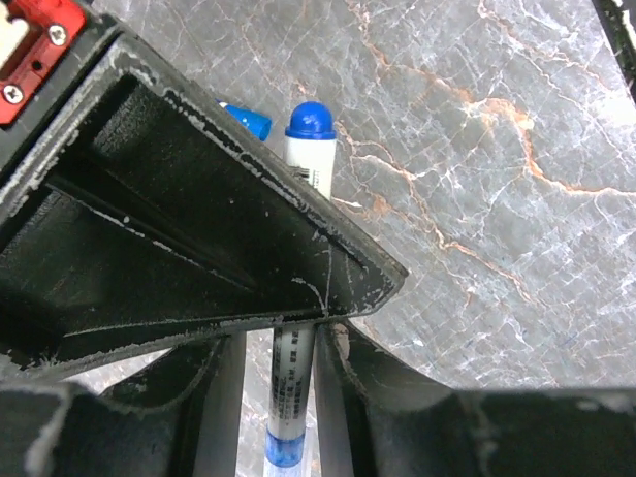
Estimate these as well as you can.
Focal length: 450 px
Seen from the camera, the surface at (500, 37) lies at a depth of 22.5 centimetres.
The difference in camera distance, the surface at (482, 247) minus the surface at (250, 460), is -19.8 centimetres.
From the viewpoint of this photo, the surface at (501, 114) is 24.0 centimetres away.
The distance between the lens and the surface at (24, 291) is 8.3 centimetres.
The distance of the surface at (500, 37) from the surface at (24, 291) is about 23.1 centimetres.
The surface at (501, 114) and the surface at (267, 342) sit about 25.1 centimetres from each other.
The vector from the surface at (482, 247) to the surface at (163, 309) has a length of 22.3 centimetres.
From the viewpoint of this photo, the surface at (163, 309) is 9.4 centimetres away.
